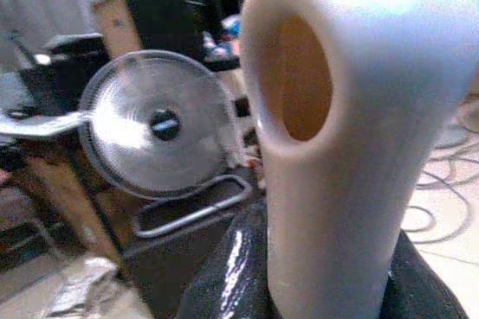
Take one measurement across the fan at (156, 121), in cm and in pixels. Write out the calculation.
Actual size ≈ 49.1 cm
Endpoints: (127, 54), (198, 218)
Size in pixels = sqrt((198 - 127)^2 + (218 - 54)^2) = 179 px
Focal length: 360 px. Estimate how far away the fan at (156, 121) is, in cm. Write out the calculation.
Depth = focal length * actual size / size in pixels = 360 * 49.1 / 179 = 98.7 cm
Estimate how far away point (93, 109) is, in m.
0.924
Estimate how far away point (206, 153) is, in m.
1.045
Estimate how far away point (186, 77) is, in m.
1.009
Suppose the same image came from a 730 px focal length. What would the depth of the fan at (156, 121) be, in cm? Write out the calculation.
Depth = focal length * actual size / size in pixels = 730 * 49.1 / 179 = 200.2 cm
